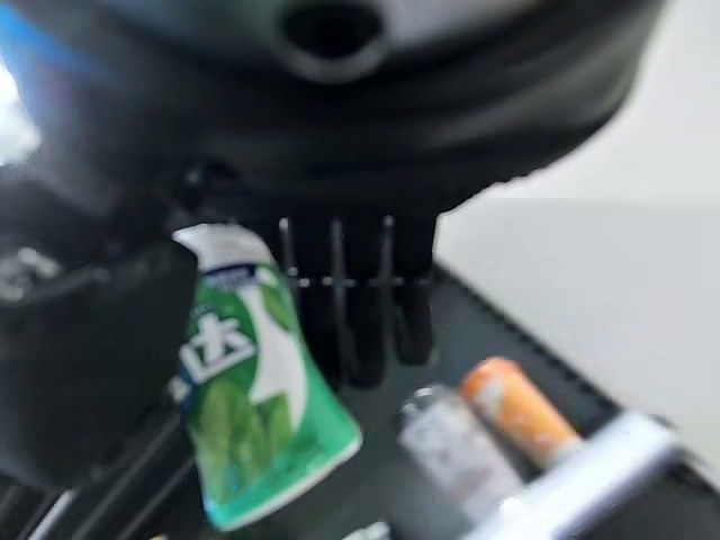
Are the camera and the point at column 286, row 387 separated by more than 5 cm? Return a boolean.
true
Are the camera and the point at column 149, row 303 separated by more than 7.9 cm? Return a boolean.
false
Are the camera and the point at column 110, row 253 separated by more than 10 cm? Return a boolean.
false
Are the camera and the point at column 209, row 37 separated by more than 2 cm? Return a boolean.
true
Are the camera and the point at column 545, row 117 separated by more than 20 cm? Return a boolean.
false
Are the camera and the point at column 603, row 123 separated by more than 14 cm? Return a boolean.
false
